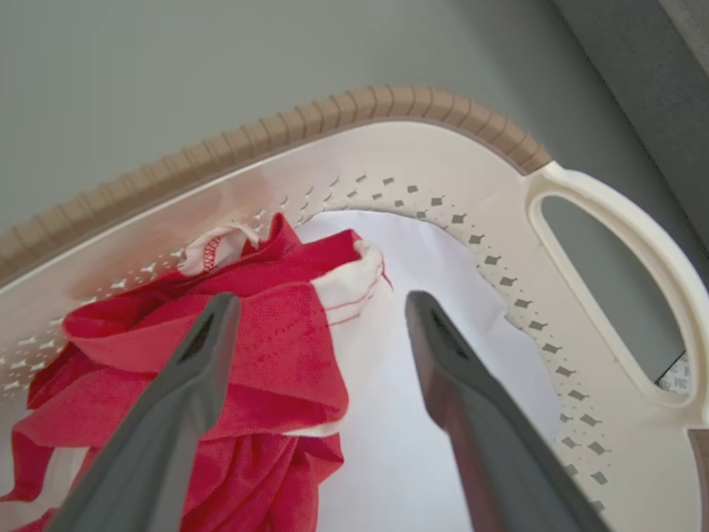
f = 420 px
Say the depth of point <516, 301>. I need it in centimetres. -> About 20.8 centimetres.
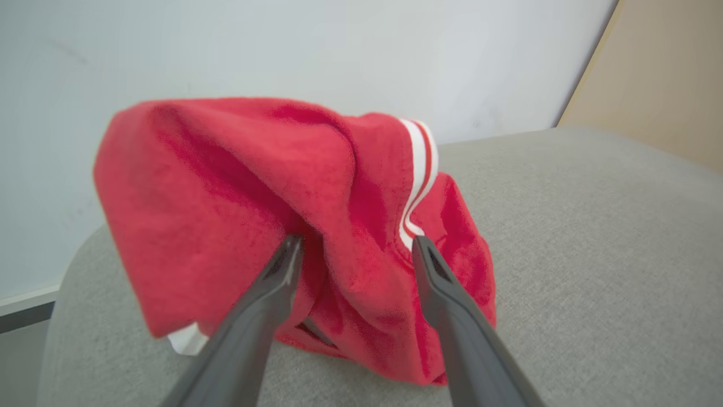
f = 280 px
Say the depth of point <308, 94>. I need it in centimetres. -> About 50.6 centimetres.
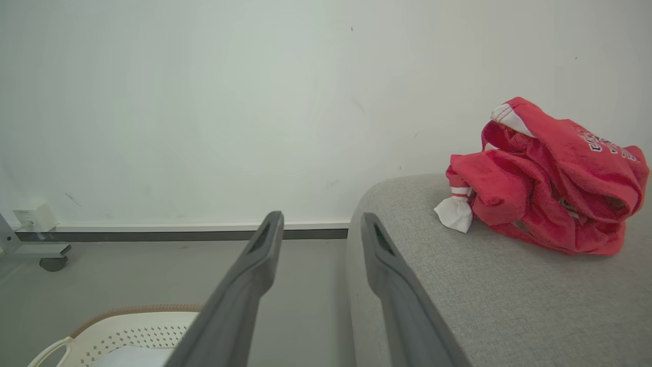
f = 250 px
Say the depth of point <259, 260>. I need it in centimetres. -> About 8.4 centimetres.
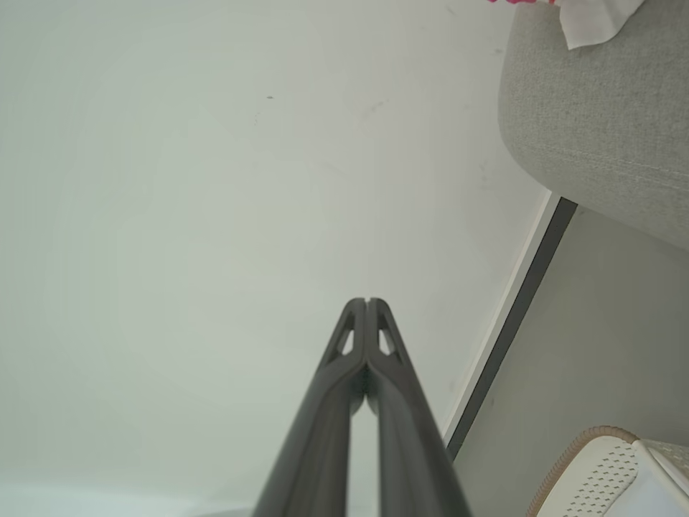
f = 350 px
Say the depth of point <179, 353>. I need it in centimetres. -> About 74.9 centimetres.
